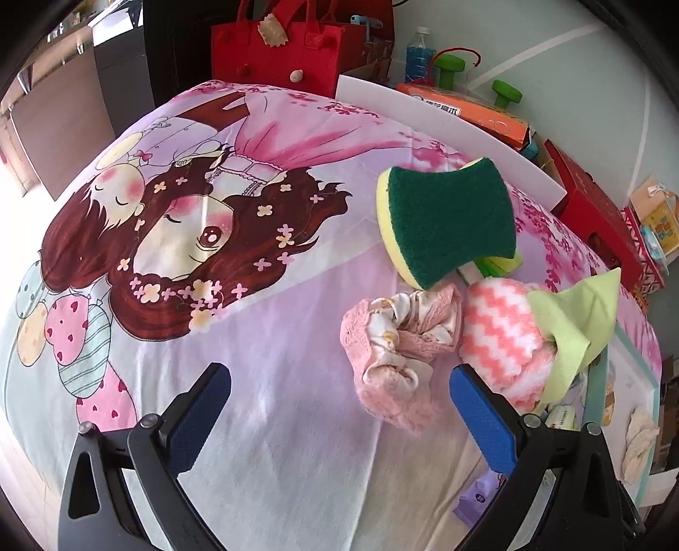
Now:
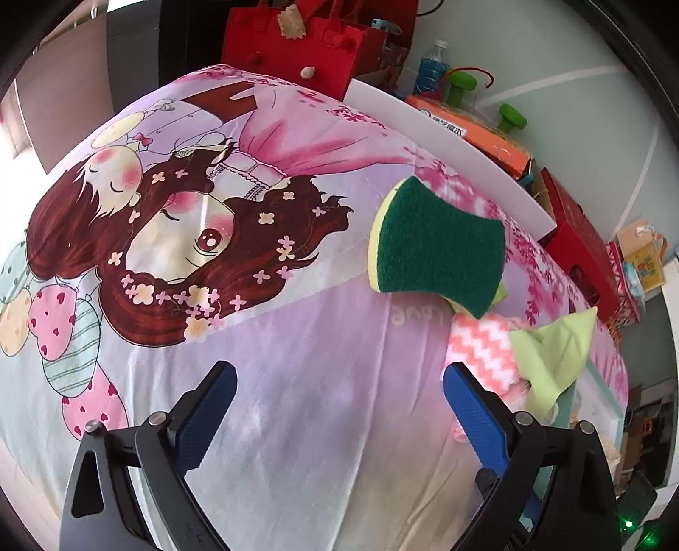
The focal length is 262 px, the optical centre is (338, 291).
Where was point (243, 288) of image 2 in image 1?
[245, 276]
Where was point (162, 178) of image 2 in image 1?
[164, 187]
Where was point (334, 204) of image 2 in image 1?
[332, 190]
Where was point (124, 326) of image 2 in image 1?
[133, 325]
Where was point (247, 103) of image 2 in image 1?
[239, 111]
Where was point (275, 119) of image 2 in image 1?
[268, 121]
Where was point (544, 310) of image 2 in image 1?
[565, 279]
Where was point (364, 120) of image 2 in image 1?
[357, 112]
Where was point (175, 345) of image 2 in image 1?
[181, 337]
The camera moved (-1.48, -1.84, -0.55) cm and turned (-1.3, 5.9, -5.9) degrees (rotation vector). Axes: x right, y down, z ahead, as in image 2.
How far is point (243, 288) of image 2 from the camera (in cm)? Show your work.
Same point in image 1: (245, 276)
Lens distortion: small
Corrected for the turn = (245, 276) rotated by (1.3, -5.9, 5.9) degrees = (216, 258)
Shift in y = 258 - 288 = -30 px
Pixels from centre = 258 - 291 = -33 px
Depth = (focal length · move down - pixels from centre · move ahead) / shift = (262 · (-1.84) - (-33) · (-0.55)) / (-30) = (-482.08 - 18.15) / (-30) = -500.23 / (-30) = 16.7 cm
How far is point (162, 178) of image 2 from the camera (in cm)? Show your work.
Same point in image 1: (164, 187)
Lens distortion: too large to triangulate
Depth ≈ 17.1 cm
